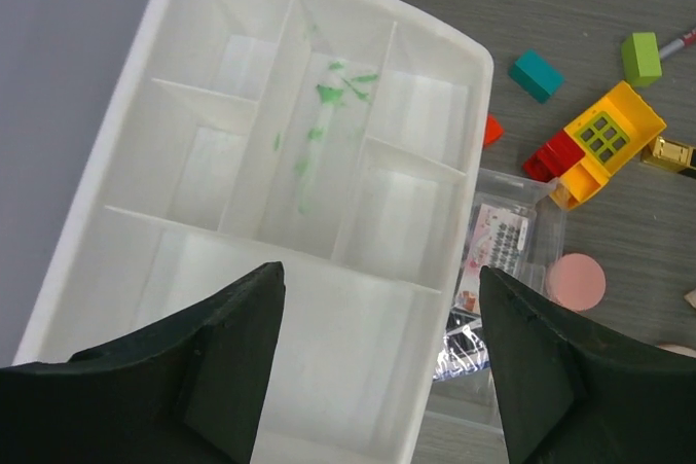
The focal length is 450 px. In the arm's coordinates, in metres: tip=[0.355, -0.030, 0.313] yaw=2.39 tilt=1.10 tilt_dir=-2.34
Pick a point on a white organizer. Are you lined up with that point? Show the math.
White organizer: at (250, 171)
Going straight down, the gripper lands at: (377, 291)
Gap right in the picture: about -0.062 m
Gap up in the picture: about 0.054 m
Picture right, in the arm's axes = (cos(yaw), sin(yaw)) = (cos(2.39), sin(2.39)) = (-0.731, 0.683)
Picture up, in the arm's axes = (-sin(yaw), cos(yaw)) = (-0.683, -0.731)
Move = gap right * picture right + gap up * picture up = -0.062 * (-0.731, 0.683) + 0.054 * (-0.683, -0.731) = (0.008, -0.082) m
Target = tip + move = (0.355, -0.030) + (0.008, -0.082) = (0.363, -0.112) m
Distance to move = sqrt(0.008^2 + (-0.082)^2) = 0.082 m
Lined up (within 0.02 m)? 0.082 >= 0.02, so no
